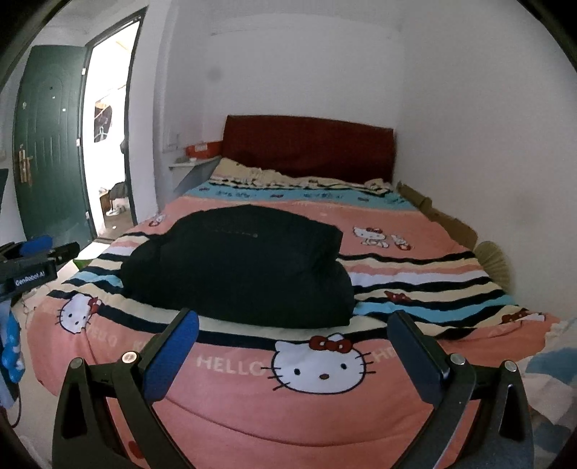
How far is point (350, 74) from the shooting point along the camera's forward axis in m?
1.445

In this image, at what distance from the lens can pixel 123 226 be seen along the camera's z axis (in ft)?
6.412

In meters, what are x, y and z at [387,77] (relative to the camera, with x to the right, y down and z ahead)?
(0.818, -1.483, 1.401)

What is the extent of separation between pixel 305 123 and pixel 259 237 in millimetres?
1544

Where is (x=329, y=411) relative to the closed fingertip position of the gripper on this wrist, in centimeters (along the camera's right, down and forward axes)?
(4.8, 19.2, 11.6)

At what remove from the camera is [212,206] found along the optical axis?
109.4 centimetres

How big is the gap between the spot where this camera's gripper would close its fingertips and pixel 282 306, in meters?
0.272

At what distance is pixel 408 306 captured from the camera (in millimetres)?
475

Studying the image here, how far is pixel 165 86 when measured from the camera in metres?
1.069

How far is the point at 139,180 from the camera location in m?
1.299

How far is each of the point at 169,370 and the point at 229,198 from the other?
50.03 inches

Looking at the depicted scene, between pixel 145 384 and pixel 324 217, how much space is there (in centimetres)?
105.2

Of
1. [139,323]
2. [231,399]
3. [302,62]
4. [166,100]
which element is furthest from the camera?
[302,62]

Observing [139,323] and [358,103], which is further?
[358,103]

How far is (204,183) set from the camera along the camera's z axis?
1507 millimetres

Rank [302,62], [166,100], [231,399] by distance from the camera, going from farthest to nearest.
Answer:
[302,62] > [166,100] > [231,399]

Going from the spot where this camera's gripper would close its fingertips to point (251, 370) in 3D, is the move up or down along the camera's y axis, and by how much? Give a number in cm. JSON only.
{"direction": "down", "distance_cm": 15.3}

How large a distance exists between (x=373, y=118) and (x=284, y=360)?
1956 mm

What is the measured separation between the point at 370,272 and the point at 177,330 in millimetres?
633

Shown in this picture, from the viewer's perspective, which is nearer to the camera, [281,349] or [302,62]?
[281,349]

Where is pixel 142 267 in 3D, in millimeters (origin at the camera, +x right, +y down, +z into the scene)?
(-324, 44, 398)

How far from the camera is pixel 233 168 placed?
168.4cm

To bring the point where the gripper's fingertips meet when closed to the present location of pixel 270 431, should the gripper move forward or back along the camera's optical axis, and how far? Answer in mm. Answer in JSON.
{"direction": "forward", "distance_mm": 88}

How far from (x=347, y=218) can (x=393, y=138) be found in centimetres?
112.2

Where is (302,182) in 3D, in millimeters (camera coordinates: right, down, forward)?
(62, -491, 1647)

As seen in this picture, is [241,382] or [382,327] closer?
[241,382]

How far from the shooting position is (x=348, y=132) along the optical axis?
1628mm
